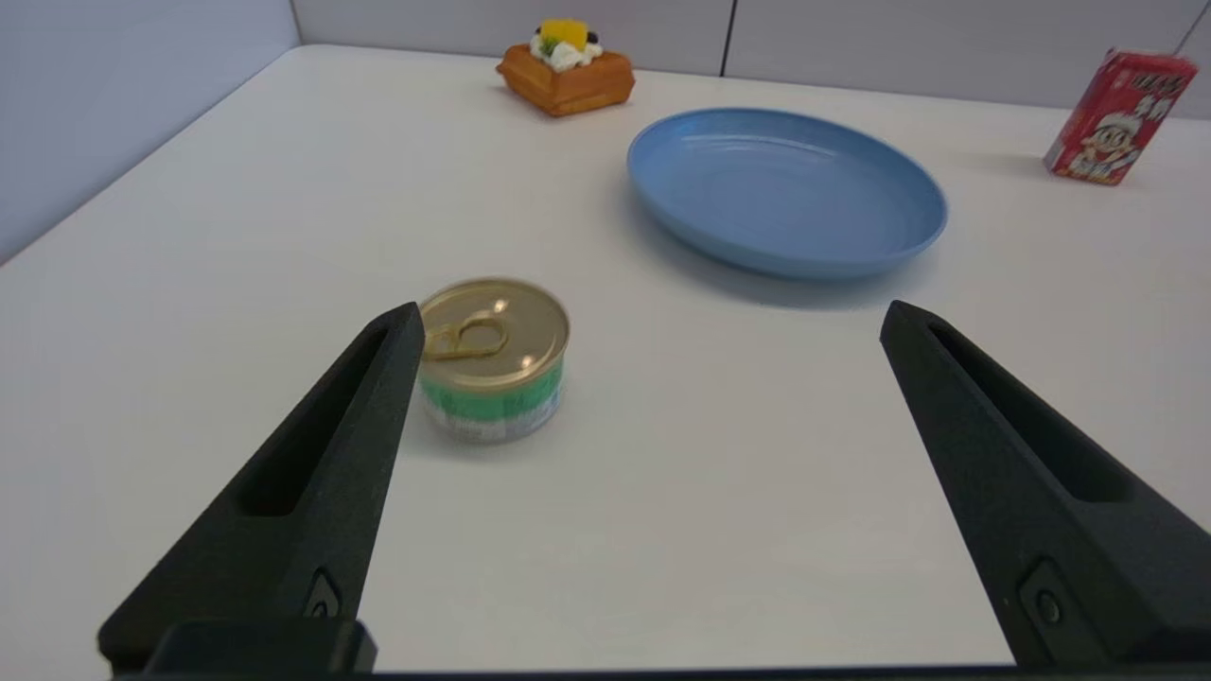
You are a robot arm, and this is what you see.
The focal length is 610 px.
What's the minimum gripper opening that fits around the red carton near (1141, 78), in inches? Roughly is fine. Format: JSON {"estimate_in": 2}
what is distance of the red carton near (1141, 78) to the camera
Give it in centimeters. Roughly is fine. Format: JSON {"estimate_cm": 42}
